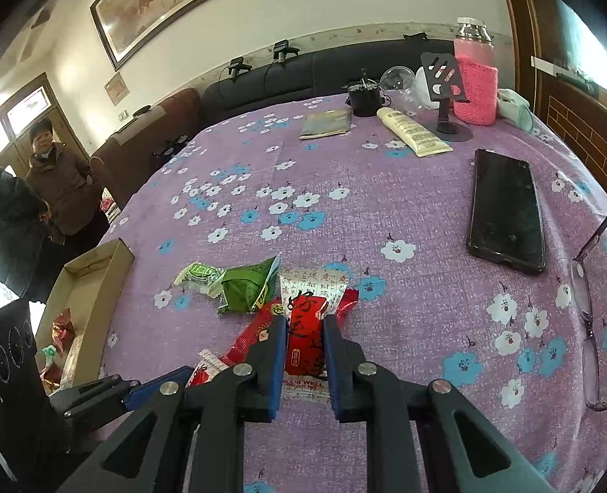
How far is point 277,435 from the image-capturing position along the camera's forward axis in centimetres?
11.5

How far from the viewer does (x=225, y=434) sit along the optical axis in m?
0.047

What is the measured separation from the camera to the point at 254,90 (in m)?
1.249

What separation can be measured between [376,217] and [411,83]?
323 mm

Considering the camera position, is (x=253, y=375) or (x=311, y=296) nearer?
(x=253, y=375)

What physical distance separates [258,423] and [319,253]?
14.0cm

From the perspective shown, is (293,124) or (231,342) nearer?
(231,342)

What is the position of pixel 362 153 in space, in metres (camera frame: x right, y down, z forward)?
(0.075, -0.120, 0.291)

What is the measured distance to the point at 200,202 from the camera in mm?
325

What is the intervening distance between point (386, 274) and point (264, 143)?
337 millimetres

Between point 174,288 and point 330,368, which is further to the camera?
point 174,288

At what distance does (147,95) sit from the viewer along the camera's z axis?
1.558 m

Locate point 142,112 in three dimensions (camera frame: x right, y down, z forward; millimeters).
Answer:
(-1024, -870, 1130)

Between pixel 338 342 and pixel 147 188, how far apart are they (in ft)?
1.778

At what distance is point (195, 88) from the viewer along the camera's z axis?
1493mm

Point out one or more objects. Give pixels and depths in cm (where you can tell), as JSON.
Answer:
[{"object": "brown jacket", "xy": [60, 185]}, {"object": "cardboard box", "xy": [88, 292]}, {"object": "black phone stand", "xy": [444, 90], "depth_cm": 24.6}, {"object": "cream tube", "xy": [413, 131], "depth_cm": 27.3}, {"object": "pink-sleeved bottle", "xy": [475, 86], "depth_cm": 23.4}]

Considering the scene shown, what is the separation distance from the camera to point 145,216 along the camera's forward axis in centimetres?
36.6

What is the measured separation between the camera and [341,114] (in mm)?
401
